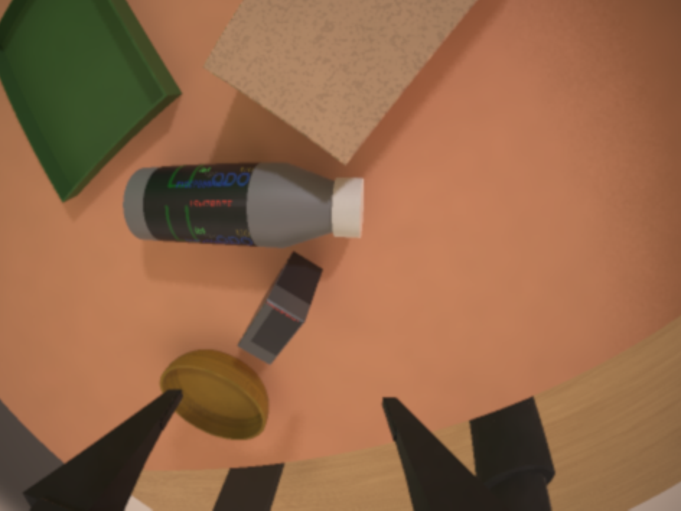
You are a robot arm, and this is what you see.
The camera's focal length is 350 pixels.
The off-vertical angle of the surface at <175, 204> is 71°.
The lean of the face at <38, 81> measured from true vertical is 90°.
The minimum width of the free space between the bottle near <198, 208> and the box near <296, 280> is 15 millimeters.
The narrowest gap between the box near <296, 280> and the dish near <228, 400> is 65 millimeters.
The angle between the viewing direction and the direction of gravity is 28°.
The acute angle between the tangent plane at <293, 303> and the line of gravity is 0°.
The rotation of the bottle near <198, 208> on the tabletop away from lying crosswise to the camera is 0°.
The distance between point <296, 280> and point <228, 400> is 167 millimeters.
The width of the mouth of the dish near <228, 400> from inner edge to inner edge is 92 millimeters.
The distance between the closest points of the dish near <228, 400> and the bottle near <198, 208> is 103 millimeters.
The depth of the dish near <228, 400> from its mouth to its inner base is 22 millimeters.
